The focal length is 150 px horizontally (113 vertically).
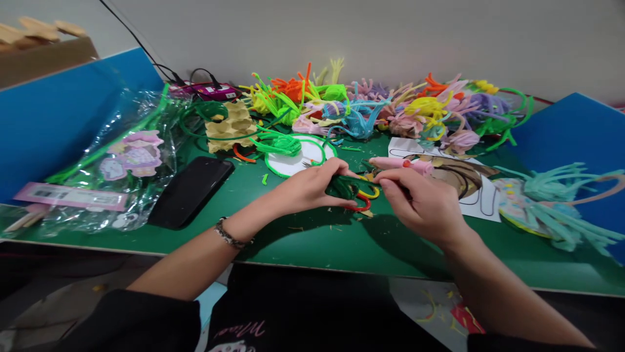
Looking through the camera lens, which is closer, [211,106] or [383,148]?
[211,106]

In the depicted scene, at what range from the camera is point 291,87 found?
0.361 m

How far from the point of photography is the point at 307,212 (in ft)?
0.857

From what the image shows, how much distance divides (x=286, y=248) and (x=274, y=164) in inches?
7.70

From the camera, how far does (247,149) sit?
1.127ft

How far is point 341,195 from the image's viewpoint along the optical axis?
196 millimetres

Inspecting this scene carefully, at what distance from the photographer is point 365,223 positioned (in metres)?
0.258

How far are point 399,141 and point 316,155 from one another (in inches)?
8.21

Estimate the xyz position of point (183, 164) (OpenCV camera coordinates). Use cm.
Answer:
(-25.1, -2.9, 31.3)

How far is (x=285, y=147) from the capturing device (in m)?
0.289

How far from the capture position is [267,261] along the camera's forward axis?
0.707 feet

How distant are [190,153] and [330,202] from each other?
32.8 centimetres

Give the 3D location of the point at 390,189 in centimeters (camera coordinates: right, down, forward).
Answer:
(8.4, 1.9, 15.6)

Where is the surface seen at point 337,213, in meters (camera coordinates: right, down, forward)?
(0.050, 0.086, 0.261)

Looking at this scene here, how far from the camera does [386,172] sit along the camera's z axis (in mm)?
156

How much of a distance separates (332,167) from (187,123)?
15.54 inches

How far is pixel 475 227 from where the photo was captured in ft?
0.919

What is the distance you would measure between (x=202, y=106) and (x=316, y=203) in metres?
0.342

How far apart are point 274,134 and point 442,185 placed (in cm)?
28.7

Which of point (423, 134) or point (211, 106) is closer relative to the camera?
point (211, 106)
